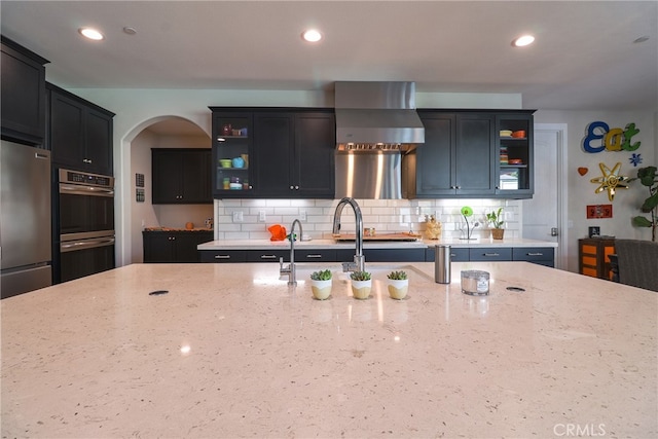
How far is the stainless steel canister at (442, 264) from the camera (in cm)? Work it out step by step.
Endpoints: (442, 244), (442, 284)
Real span: about 17.7 cm
Span in pixels = 284 - 244 = 40 px
Focal length: about 310 px
Depth = focal length * real span / span in pixels = 310 * 17.7 / 40 = 137.2 cm
